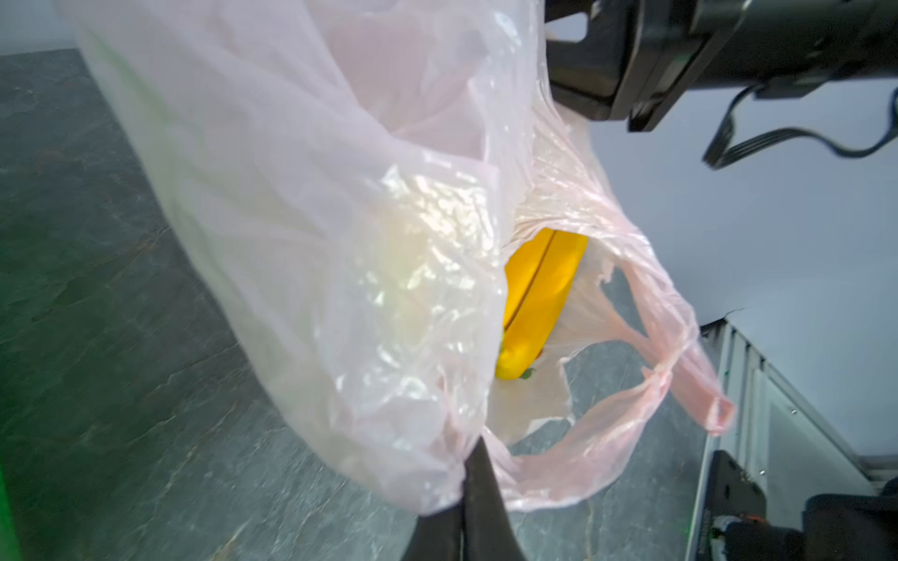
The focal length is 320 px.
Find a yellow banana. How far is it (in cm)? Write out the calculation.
Location: (538, 312)
Endpoints: (523, 297), (559, 315)
Apparent span = √((559 - 523)² + (315 - 297)²) = 40 px
Physical span ≈ 2.7 cm
Distance from the camera = focal length · physical span / apparent span = 320 · 2.7 / 40 = 21.6 cm
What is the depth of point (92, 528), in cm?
17.0
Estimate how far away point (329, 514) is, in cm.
21.2
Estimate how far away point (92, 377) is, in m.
0.196
